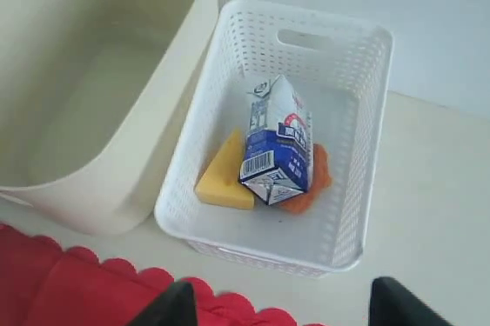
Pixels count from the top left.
How much distance separates the camera from the milk carton, in centimetres? Its depth is about 34.3 centimetres.
What would a ruler say the milk carton is, lengthwise, in centimetres? Probably 11.3 centimetres.
Determine the physical width of the milk carton. Measure in centimetres. It's about 6.1 centimetres across.
